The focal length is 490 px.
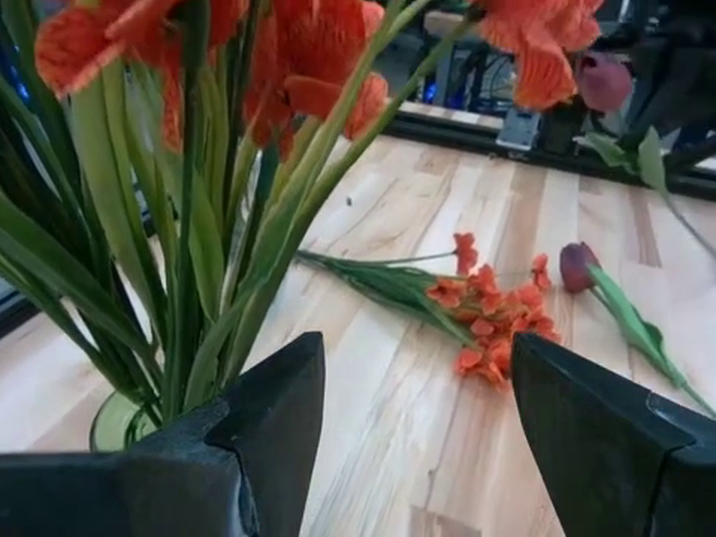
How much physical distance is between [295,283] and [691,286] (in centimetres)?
38.9

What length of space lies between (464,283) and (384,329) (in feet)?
0.244

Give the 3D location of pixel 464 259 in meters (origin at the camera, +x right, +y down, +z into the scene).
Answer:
(0.087, -0.007, 0.393)

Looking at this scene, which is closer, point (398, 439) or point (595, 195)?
point (398, 439)

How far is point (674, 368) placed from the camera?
1.198 feet

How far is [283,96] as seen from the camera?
4.06 inches

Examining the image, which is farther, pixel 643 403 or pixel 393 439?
pixel 393 439

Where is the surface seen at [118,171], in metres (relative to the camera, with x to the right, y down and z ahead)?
(-0.052, -0.021, 0.108)

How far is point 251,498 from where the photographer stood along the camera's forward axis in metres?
0.063

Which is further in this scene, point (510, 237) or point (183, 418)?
point (510, 237)

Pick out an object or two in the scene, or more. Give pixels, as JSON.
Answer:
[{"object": "green vase", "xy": [130, 425]}]

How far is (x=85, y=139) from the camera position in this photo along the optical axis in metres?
0.101

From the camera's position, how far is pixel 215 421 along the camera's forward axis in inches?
2.64

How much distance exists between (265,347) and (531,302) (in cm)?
22.3

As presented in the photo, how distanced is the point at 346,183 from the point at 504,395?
0.352 meters

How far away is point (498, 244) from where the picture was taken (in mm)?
512

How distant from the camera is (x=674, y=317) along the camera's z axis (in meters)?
0.425

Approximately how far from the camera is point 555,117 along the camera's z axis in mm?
675
